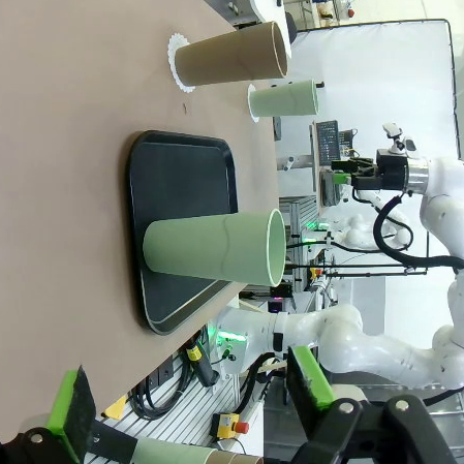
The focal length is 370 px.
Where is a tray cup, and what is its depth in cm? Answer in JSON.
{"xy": [216, 248], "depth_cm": 40.3}
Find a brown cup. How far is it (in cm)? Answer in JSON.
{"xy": [237, 55], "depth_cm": 48.8}
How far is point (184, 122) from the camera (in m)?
0.562
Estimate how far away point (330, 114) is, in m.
2.773
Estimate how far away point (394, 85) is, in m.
2.506
